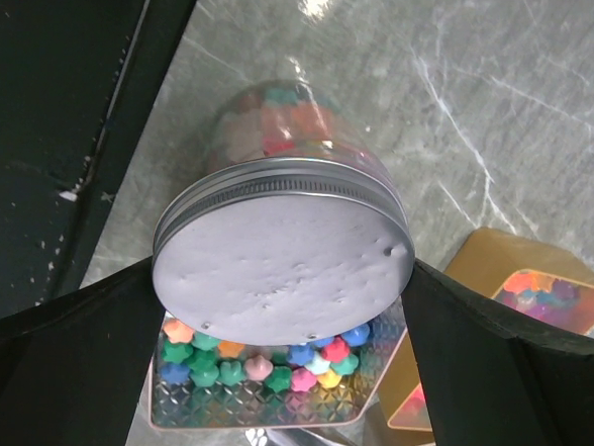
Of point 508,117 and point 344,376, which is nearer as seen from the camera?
point 508,117

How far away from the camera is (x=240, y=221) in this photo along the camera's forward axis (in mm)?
109

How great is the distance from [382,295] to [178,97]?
0.155 metres

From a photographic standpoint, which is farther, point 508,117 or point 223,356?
point 223,356

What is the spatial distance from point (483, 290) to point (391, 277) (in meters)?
0.186

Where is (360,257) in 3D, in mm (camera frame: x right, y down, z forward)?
(19, 10, 122)

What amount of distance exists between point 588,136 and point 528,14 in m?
0.106

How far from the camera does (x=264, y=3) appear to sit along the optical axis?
198 millimetres

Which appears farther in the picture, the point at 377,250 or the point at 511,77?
the point at 511,77

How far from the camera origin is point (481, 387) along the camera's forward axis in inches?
3.24

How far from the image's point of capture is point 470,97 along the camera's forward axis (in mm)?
243

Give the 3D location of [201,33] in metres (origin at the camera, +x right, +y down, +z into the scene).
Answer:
(-0.049, -0.097, 0.201)

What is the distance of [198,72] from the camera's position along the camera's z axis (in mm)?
211

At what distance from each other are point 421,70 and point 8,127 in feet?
0.758

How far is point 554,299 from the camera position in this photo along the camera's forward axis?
0.343m

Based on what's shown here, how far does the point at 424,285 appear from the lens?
0.391 ft

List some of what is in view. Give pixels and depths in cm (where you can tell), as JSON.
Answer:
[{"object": "glass jar", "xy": [270, 126]}, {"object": "ribbed tin", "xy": [219, 405], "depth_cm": 33.2}]

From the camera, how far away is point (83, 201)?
243mm
